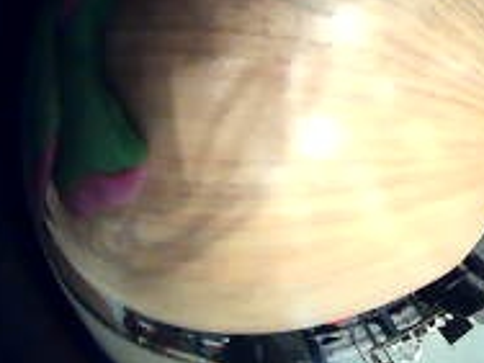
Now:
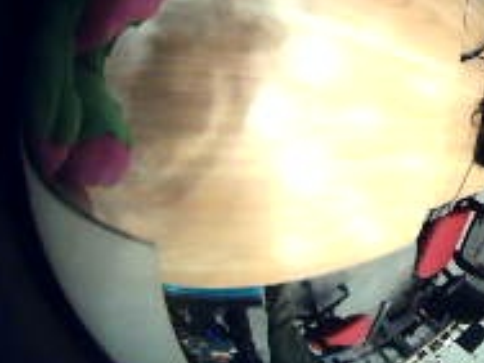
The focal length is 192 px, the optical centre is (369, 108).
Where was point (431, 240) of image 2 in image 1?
hidden
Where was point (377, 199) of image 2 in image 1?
[442, 244]
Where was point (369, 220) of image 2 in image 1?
[423, 266]
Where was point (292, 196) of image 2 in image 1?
[322, 272]
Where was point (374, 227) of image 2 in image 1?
[424, 270]
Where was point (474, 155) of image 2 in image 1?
out of view
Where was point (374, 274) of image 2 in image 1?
hidden
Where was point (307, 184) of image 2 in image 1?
[354, 254]
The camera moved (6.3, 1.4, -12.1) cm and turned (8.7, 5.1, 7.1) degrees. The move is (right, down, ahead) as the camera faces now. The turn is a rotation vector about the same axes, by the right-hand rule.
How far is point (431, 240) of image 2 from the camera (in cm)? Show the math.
In image 1: hidden, so can't triangulate
Depth ≈ 85.3 cm
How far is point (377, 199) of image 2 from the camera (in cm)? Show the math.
In image 1: (442, 244)
Lens distortion: too large to triangulate
Depth ≈ 26.0 cm
